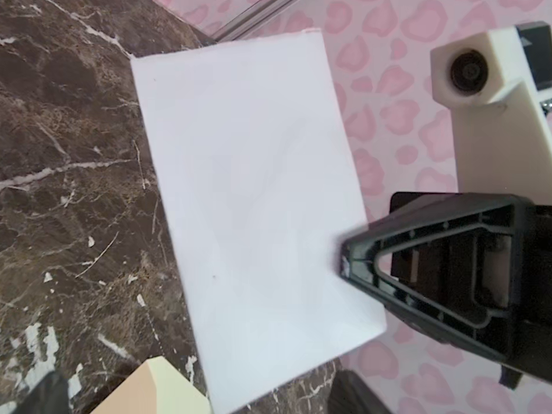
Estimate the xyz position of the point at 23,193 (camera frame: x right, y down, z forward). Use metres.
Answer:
(-0.184, -0.009, 0.257)

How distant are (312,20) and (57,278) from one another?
0.716 m

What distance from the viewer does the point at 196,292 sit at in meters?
0.146

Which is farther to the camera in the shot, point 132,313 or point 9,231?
point 132,313

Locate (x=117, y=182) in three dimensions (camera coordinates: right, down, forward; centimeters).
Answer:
(-15.4, -2.2, 35.7)

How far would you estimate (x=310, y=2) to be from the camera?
0.804 meters

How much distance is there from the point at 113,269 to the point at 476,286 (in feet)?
0.836

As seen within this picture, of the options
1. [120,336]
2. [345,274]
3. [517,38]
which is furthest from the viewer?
[120,336]

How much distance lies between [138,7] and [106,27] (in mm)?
119

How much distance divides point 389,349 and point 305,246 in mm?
710

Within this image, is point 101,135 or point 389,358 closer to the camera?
point 101,135

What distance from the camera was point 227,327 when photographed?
0.152m

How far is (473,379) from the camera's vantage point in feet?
2.557

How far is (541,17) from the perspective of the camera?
71.1cm

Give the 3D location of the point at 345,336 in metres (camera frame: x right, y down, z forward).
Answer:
(0.026, 0.049, 0.175)

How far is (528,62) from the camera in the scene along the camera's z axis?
0.668ft

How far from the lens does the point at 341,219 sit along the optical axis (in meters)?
0.174

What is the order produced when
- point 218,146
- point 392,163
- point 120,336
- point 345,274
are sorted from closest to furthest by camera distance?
point 218,146, point 345,274, point 120,336, point 392,163

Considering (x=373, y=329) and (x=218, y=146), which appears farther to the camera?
(x=373, y=329)

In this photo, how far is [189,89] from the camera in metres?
0.144

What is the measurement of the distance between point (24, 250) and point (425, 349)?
0.727m

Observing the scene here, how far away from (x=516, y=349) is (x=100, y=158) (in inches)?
12.60

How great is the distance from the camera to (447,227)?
0.188 m
